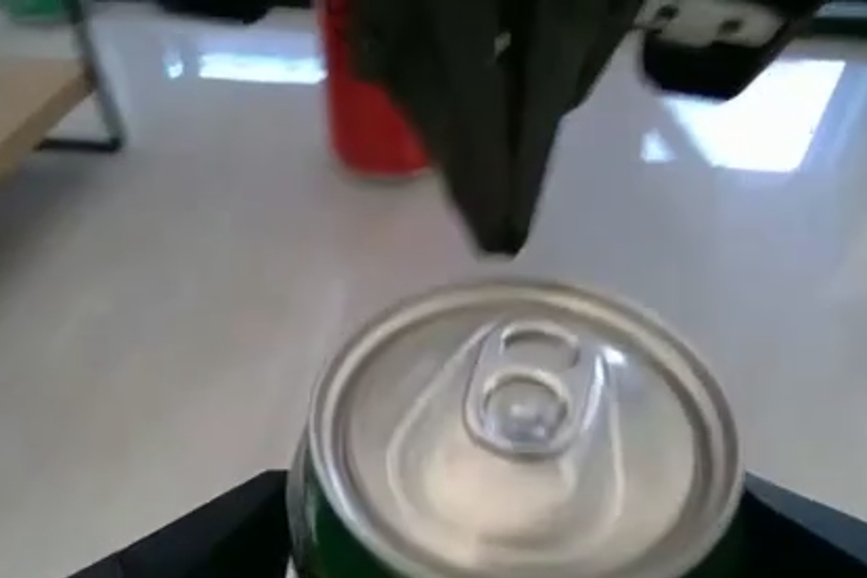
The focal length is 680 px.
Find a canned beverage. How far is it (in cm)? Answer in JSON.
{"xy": [516, 480], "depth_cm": 7.9}
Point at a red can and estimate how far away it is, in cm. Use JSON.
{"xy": [375, 139], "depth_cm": 33.0}
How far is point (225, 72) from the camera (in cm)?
43.6
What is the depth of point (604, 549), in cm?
7.5
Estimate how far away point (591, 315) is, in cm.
9.2
